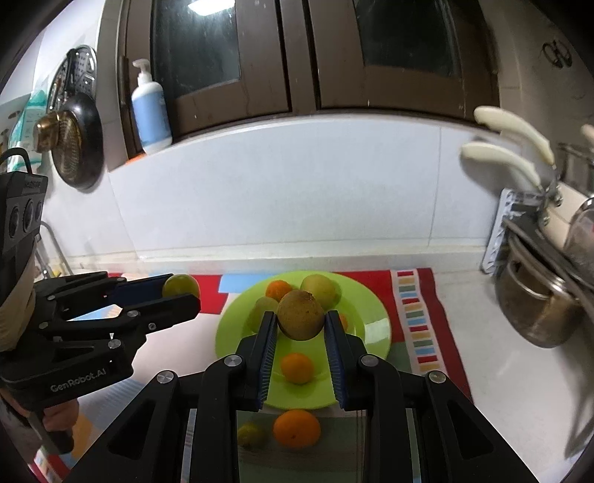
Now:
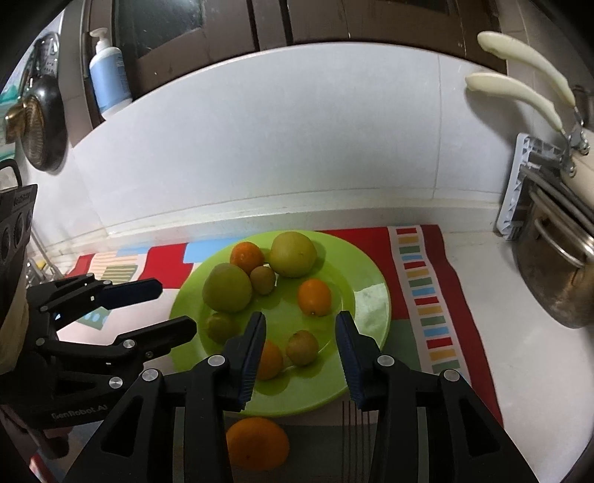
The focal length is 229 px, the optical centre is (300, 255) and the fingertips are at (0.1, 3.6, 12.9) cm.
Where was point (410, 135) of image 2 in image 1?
[412, 195]
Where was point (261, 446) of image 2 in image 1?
[302, 430]
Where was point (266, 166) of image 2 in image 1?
[295, 217]
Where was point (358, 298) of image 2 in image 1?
[367, 326]
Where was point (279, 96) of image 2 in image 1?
[310, 161]
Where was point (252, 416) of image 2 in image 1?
[291, 411]
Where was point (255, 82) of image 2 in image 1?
[290, 147]
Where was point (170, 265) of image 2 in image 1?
[206, 293]
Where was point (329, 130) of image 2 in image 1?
[348, 192]
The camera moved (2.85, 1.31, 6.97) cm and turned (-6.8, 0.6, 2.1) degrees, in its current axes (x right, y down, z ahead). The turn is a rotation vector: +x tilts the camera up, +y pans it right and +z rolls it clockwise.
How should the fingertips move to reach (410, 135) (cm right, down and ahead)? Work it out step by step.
Same point in image 1: (412, 195)
Lens distortion: too large to triangulate
Depth ≈ 22.3 cm
Right of the camera ≈ 13.1 cm
Down from the camera ≈ -14.4 cm
From the fingertips = (right, down, depth) − fingertips = (13.1, -14.4, 22.3) − (0.1, 3.6, 12.9) = (13.0, -18.0, 9.4) cm
Between the fingers? no
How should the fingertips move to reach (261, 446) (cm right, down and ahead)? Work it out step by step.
Same point in image 1: (302, 430)
Lens distortion: too large to triangulate
Depth ≈ 10.0 cm
Right of the camera ≈ -2.4 cm
Down from the camera ≈ 11.5 cm
From the fingertips = (right, down, depth) − fingertips = (-2.4, 11.5, 10.0) − (0.1, 3.6, 12.9) = (-2.5, 7.9, -2.9) cm
Between the fingers? no
